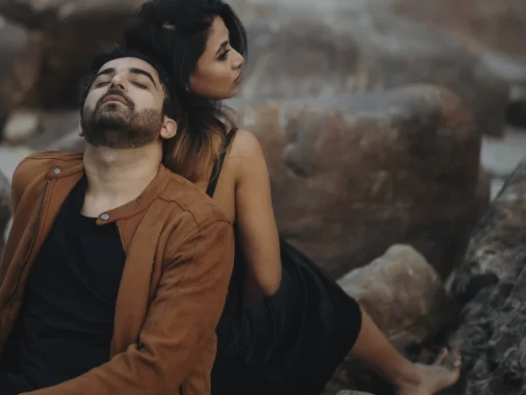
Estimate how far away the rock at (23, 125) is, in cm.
579.3
